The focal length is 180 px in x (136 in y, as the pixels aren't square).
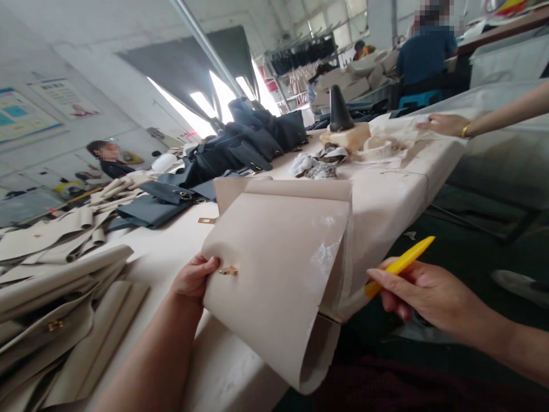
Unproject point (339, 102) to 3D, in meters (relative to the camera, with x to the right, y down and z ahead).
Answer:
(0.174, -0.369, 0.478)

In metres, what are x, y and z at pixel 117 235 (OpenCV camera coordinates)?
(-0.677, 0.171, 0.861)

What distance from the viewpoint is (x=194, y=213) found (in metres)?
0.73

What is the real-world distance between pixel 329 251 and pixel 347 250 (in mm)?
109

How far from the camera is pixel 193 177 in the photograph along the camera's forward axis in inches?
41.09

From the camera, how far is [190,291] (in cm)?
28.2

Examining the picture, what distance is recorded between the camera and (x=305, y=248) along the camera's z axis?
0.693 ft

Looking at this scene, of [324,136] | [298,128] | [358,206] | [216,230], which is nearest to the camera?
[216,230]

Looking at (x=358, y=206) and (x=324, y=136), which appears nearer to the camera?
(x=358, y=206)

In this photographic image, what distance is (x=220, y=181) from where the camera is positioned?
1.441 ft

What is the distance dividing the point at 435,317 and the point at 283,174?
24.84 inches

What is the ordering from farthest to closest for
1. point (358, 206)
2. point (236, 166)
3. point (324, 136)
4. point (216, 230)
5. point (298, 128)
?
point (236, 166) → point (298, 128) → point (324, 136) → point (358, 206) → point (216, 230)

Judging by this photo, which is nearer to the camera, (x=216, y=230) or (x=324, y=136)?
(x=216, y=230)

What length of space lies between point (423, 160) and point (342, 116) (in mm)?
262

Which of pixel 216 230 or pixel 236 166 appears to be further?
pixel 236 166

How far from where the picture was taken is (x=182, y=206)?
2.519ft

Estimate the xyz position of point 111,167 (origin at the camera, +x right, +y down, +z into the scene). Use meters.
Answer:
(-1.859, -0.581, 2.301)

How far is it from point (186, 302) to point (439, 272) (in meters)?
0.33

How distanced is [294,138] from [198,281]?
87.6 centimetres

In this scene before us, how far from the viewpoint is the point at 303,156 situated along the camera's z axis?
60.3 centimetres

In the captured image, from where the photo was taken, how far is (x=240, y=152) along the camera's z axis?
2.343 feet

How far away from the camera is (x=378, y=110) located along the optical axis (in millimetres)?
1096

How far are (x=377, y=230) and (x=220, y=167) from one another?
2.746 feet
